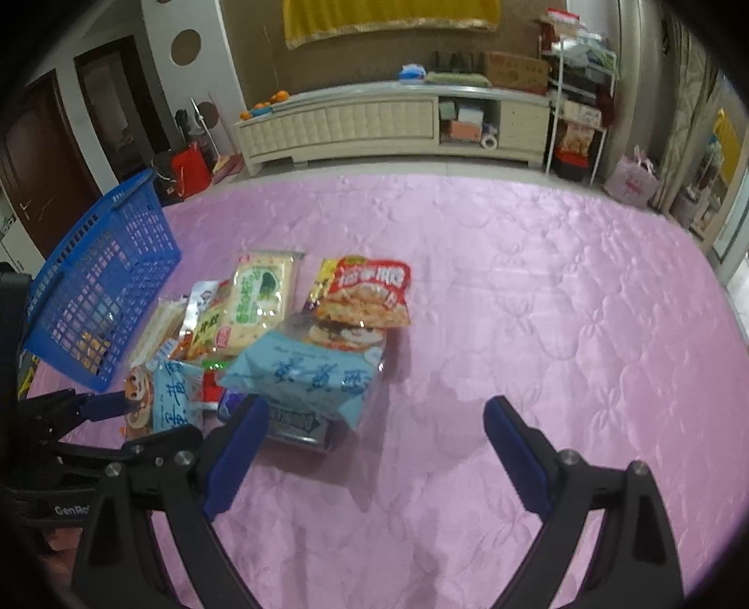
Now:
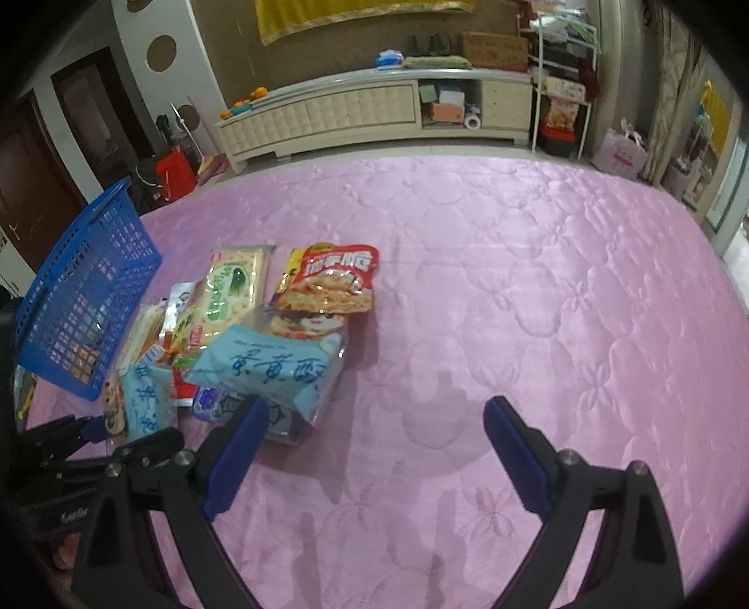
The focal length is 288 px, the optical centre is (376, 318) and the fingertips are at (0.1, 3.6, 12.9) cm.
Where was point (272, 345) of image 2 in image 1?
[315, 355]
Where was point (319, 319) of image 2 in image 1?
[359, 332]
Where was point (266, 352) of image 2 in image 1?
[309, 361]
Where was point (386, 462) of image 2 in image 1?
[417, 473]
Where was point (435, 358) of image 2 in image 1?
[464, 375]
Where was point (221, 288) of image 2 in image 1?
[250, 291]
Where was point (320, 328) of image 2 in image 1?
[361, 341]
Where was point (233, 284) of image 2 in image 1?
[263, 288]
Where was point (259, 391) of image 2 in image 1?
[297, 399]
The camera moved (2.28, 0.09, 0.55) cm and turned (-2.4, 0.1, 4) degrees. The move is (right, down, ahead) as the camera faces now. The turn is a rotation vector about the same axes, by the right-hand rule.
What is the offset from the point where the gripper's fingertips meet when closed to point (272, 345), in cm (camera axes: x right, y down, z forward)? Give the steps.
In image 1: (315, 355)
Lens distortion: too large to triangulate
Estimated depth: about 14.4 cm
Right of the camera: about -5.4 cm
Down from the camera: about 1.4 cm
From the fingertips = (right, down, depth) - fingertips = (-5.4, 1.4, 14.4) - (0.1, 3.6, 12.9) = (-5.5, -2.2, 1.5) cm
Would the fingertips close on that exact spot? no
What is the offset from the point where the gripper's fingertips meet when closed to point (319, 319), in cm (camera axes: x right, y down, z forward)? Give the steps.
In image 1: (359, 332)
Lens distortion: small
Without the rotation = (359, 332) rotated by (2.4, -0.1, -4) degrees = (359, 321)
Disparity in x = 359 - 319 = 40 px
Pixels from centre = 359 - 376 = -17 px
Depth = (focal length * move right - pixels from centre * move ahead) / disparity = (288 * 2.28 - (-17) * 0.55) / 40 = (656.64 - (-9.35)) / 40 = 665.99 / 40 = 16.6 cm
Right of the camera = (x - centre x) * depth / focal length = (319 - 376) * 16.6 / 288 = -3.3 cm
Down from the camera = (y - centre y) * depth / focal length = (319 - 318) * 16.6 / 288 = 0.1 cm
From the fingertips = (right, down, depth) - fingertips = (-3.3, 0.1, 16.6) - (0.1, 3.6, 12.9) = (-3.4, -3.5, 3.7) cm
Would the fingertips close on that exact spot? no
